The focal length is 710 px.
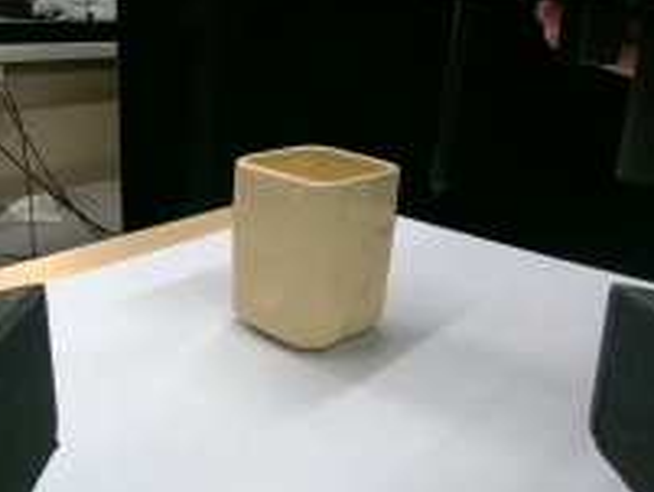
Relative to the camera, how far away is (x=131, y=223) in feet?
5.155

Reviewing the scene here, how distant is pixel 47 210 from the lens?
181.4 cm

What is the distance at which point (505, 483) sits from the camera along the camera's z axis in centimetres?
33.5

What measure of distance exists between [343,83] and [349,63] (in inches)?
1.55

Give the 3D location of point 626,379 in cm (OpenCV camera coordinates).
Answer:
(4.0, 1.8, 9.7)

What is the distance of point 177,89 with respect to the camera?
152.7cm

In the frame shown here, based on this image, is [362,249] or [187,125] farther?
[187,125]

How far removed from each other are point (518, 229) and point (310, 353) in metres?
0.853

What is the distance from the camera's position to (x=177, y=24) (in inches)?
57.58

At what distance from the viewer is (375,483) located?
1.065ft

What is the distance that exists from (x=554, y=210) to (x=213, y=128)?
0.726m

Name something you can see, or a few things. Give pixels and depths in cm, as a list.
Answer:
- cream square cup (313,246): 40.8 cm

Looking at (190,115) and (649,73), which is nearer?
(649,73)

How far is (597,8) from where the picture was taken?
32.6 cm

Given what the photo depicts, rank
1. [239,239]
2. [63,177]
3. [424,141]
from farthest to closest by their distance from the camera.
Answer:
[63,177] > [424,141] > [239,239]

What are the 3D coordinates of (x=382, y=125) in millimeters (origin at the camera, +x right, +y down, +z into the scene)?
(100, -223, 1333)

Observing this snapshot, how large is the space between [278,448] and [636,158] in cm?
22.5

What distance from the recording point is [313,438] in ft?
1.164
